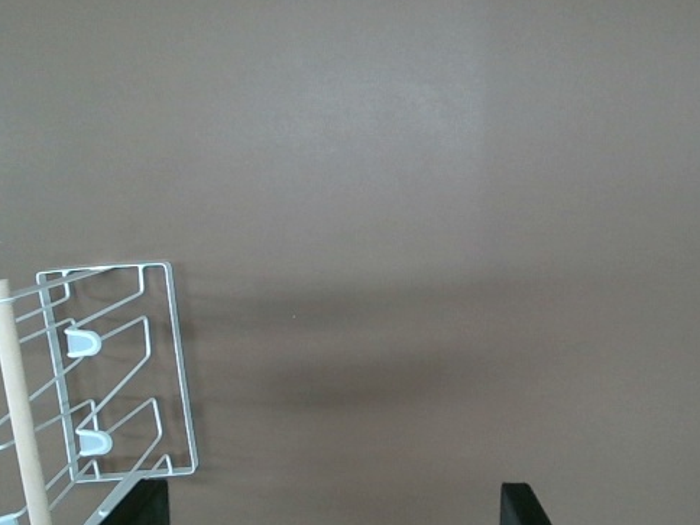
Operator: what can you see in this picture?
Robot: a white wire rack sits at the left on a plain grey-brown surface, with two dark gripper tips at the bottom edge.
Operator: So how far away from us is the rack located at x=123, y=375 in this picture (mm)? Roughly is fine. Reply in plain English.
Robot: Estimated at 589 mm.
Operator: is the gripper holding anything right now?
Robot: nothing visible between its fingers
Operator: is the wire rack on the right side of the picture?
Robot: no, it's on the left
